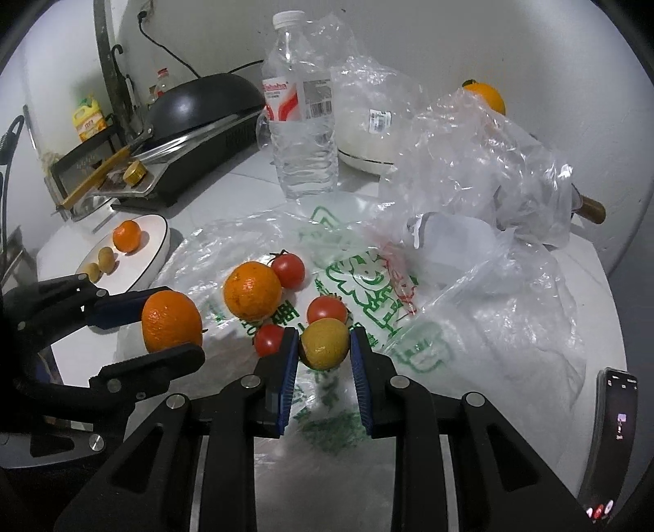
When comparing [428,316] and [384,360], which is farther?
[428,316]

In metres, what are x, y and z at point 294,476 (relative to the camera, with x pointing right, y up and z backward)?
(-0.017, -0.123, -0.109)

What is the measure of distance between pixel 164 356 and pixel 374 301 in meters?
0.150

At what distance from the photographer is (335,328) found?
11.4 centimetres

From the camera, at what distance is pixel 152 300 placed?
0.349 feet

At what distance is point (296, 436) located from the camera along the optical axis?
12.8 cm

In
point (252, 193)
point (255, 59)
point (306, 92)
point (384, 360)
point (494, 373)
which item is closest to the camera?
point (384, 360)

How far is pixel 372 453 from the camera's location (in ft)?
0.378

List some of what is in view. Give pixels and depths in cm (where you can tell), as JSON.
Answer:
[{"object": "small yellow-green fruit", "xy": [324, 344], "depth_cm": 10.8}, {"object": "phone", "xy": [614, 446]}, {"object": "water bottle", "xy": [301, 123]}, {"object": "orange fruit", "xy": [486, 98]}, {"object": "black cooker", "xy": [196, 111], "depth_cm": 36.6}, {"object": "bagged white bowl", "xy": [367, 135], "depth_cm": 29.1}]

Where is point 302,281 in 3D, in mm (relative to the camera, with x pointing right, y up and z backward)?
(-17, -12, -205)

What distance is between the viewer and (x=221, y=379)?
0.157 m

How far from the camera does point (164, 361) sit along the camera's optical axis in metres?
0.090

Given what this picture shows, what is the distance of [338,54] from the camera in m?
0.288

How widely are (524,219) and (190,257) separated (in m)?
0.256

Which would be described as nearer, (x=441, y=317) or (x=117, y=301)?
(x=117, y=301)

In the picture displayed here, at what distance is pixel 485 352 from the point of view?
0.142m

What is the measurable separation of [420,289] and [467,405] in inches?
4.42

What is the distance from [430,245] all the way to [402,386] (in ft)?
0.325
